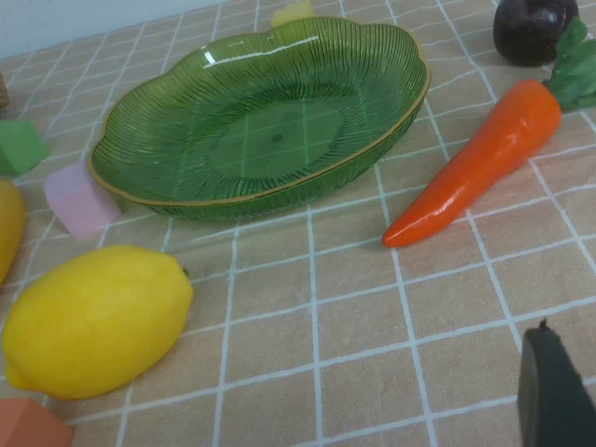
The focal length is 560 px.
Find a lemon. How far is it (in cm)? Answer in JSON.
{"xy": [94, 323], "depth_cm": 25.3}
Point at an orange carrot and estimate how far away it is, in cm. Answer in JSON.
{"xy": [590, 82], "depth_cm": 36.6}
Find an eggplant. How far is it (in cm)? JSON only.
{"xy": [530, 20], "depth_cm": 41.6}
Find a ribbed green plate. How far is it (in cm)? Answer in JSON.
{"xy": [248, 132], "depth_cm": 45.7}
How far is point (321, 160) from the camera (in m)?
0.405
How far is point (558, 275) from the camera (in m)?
0.285
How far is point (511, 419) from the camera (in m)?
0.235
